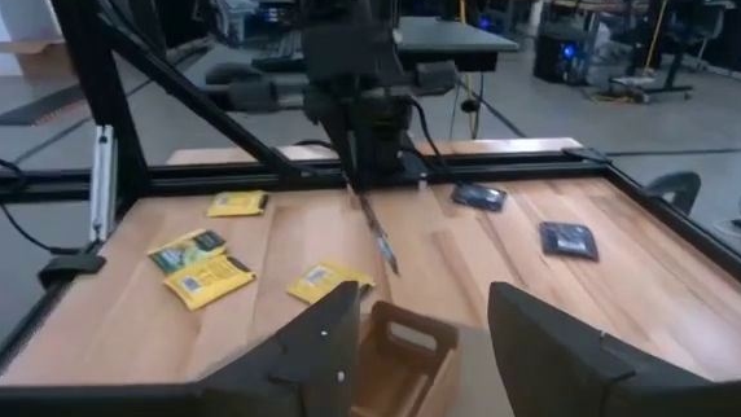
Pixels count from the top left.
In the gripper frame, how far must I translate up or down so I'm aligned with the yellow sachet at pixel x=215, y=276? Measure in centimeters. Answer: down: 14.9
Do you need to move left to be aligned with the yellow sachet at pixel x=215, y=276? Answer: yes
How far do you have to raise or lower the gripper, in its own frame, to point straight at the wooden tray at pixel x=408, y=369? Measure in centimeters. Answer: down: 17.1
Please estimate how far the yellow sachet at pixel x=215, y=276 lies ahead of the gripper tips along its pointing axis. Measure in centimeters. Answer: 30.3
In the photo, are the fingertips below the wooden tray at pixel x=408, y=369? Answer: no
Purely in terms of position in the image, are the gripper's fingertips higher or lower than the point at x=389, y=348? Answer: higher
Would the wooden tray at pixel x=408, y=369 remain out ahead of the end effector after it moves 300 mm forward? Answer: no
